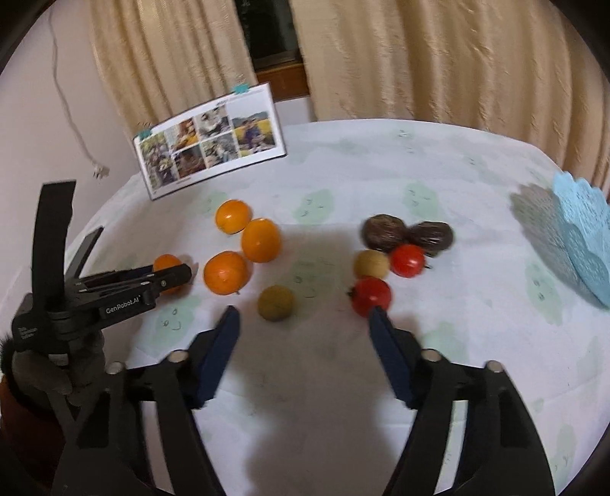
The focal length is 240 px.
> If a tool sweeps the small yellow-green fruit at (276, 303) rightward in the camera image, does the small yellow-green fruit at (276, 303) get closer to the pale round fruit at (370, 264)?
Yes
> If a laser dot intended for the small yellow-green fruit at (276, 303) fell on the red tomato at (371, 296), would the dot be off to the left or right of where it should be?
Right
